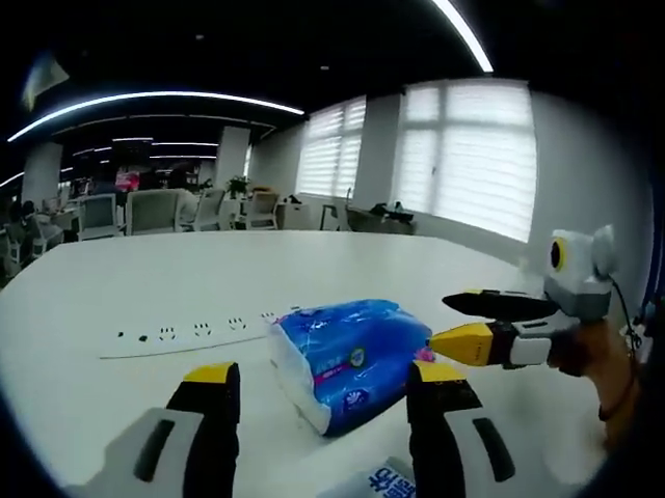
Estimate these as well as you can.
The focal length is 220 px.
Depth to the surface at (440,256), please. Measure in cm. The camera is 85.0 cm from the surface at (440,256).
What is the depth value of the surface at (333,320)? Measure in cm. Around 16.4 cm.
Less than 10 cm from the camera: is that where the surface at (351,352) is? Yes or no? No
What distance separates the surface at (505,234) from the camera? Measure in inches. Depth: 59.8 in.
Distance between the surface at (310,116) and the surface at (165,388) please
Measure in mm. Roughly 5325 mm.
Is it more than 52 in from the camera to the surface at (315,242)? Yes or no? No
